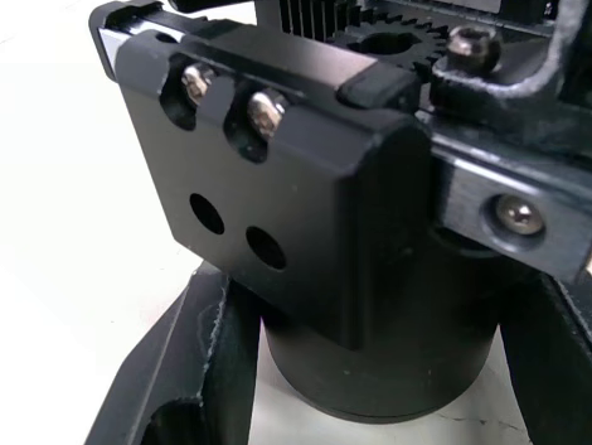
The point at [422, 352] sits 7.2 cm from the camera.
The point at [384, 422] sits 8.8 cm from the camera.
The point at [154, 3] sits 7.0 cm from the camera.
